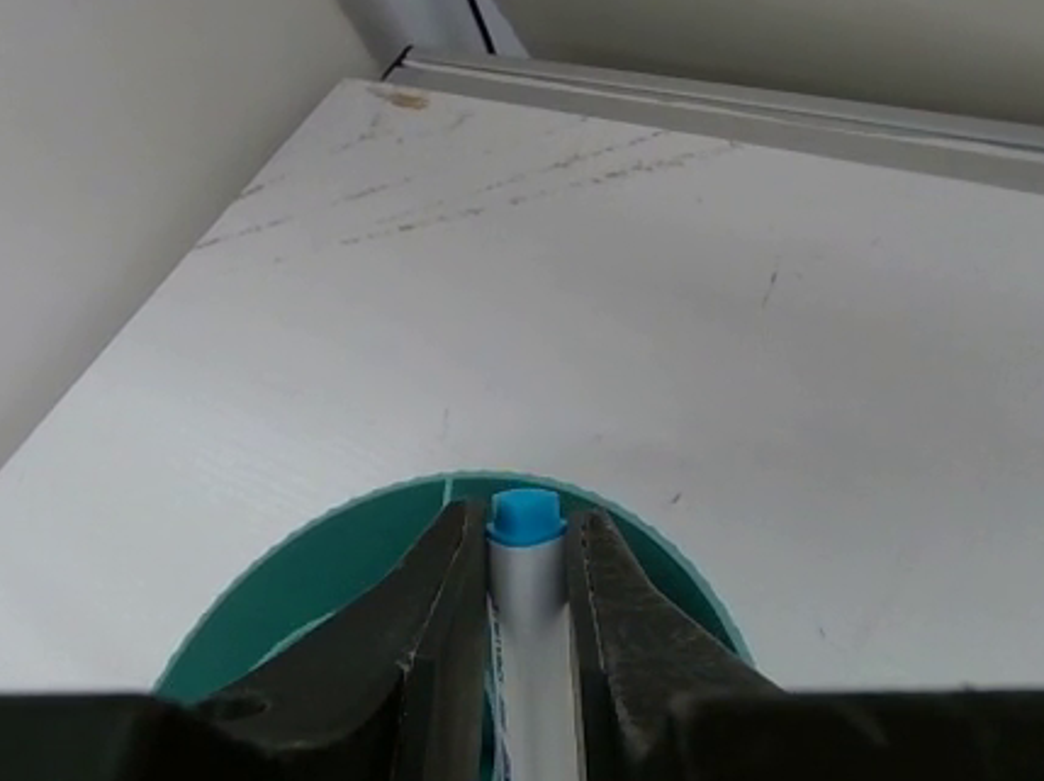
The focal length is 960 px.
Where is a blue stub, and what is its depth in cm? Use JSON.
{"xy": [524, 517], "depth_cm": 14.1}
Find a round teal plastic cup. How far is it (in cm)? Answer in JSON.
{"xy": [334, 555], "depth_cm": 23.3}
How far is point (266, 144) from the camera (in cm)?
51.6
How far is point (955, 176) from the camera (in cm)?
35.2
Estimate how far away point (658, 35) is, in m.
0.499
